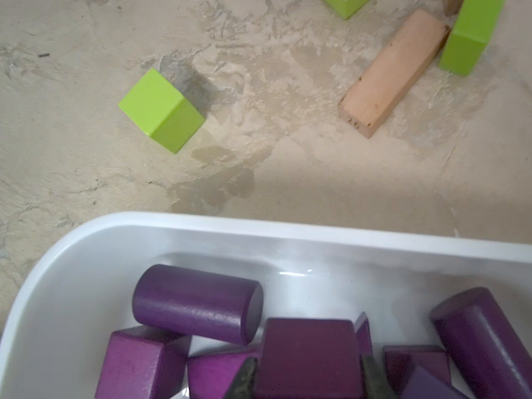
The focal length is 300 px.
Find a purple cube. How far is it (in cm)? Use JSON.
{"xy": [146, 354], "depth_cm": 14.8}
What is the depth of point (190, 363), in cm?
16.8
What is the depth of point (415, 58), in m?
0.18
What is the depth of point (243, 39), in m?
0.22
